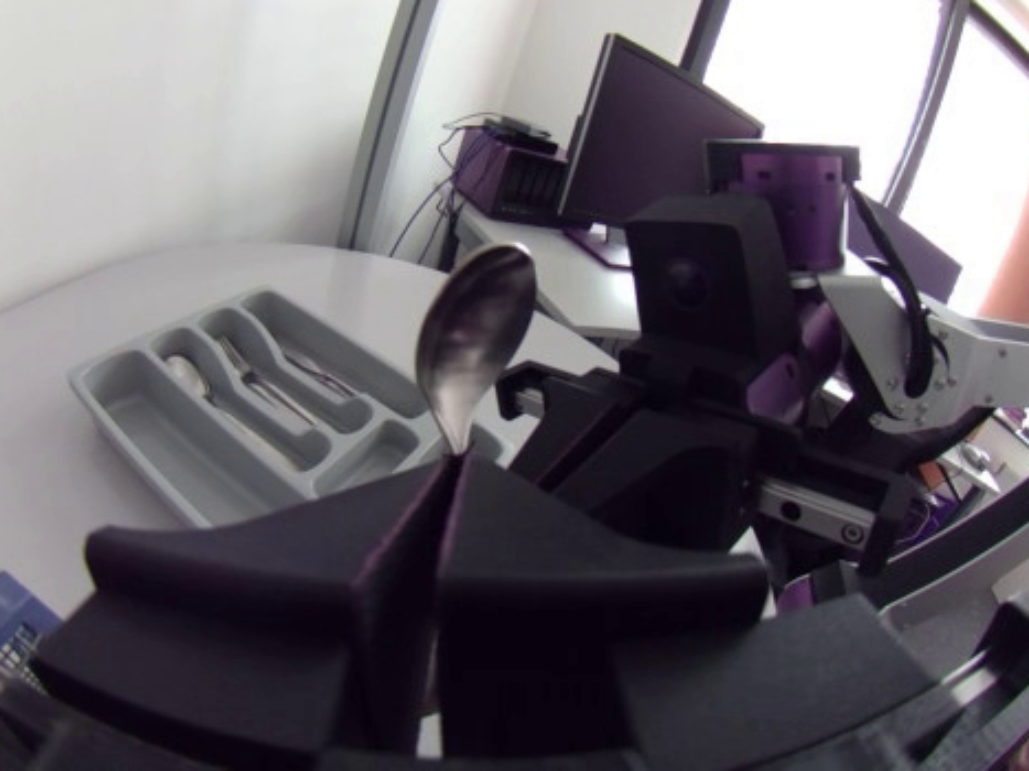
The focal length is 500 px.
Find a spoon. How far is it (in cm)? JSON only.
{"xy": [481, 309], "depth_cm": 12.1}
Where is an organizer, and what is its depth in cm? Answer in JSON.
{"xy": [230, 454], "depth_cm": 38.4}
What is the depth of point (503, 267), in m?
0.12
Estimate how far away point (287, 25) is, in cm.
73.0
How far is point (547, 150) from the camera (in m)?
1.27
